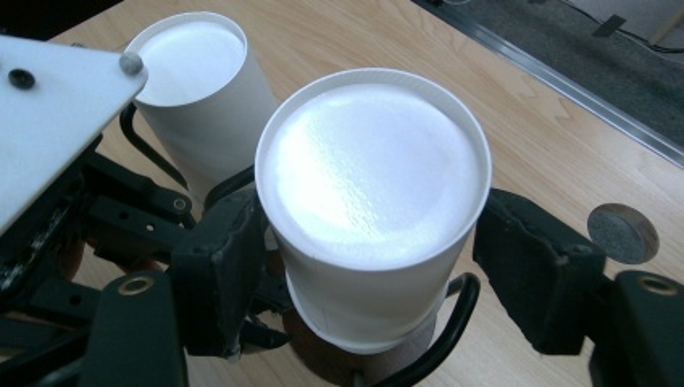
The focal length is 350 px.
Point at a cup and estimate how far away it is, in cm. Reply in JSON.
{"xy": [373, 165], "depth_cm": 8.7}
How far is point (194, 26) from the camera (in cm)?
16.8
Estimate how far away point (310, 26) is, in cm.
38.7
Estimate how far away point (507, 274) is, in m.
0.08
